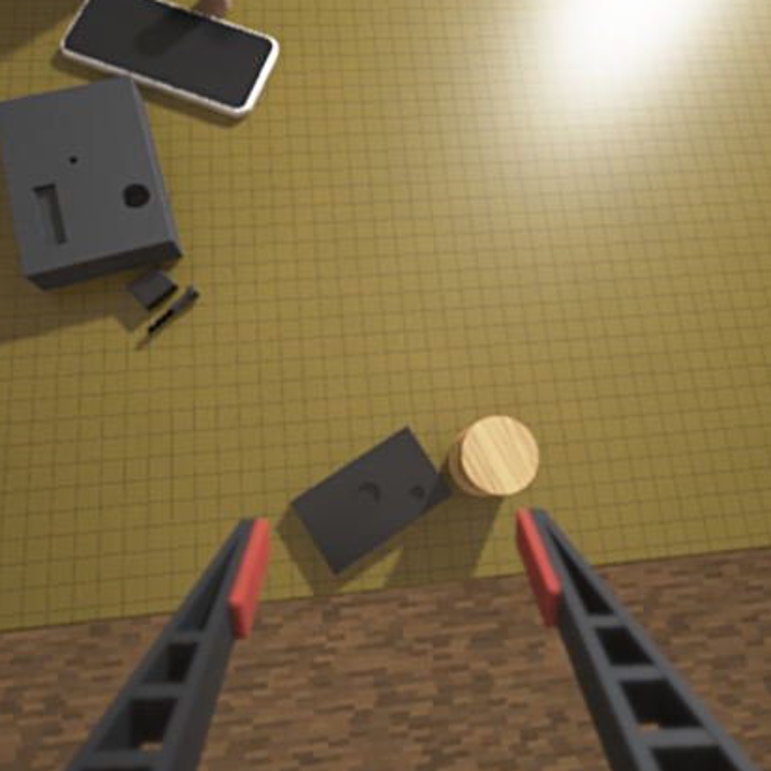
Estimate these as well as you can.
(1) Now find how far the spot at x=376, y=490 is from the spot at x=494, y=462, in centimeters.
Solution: Approx. 8.3 centimetres.
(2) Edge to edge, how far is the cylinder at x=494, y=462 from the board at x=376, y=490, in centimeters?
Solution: Approx. 0.8 centimetres.
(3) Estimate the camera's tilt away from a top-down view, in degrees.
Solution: Approx. 13 degrees.
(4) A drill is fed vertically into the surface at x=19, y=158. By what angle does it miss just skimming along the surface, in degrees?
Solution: Approx. 90 degrees.
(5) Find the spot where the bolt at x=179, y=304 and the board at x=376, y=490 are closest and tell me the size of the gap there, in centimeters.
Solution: Approx. 15.1 centimetres.
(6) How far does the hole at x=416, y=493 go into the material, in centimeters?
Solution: Approx. 0.3 centimetres.
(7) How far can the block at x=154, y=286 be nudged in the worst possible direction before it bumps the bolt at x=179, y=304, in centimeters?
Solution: Approx. 0.5 centimetres.
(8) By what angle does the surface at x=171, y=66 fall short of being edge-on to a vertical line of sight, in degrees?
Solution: Approx. 90 degrees.
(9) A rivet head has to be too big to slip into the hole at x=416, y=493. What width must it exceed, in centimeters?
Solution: Approx. 1.0 centimetres.
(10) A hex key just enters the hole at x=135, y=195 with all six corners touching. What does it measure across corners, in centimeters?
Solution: Approx. 2.0 centimetres.
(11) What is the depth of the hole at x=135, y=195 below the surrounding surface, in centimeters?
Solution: Approx. 1.4 centimetres.
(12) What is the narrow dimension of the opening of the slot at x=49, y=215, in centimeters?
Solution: Approx. 1.5 centimetres.
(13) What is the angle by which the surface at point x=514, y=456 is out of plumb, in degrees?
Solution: Approx. 90 degrees.
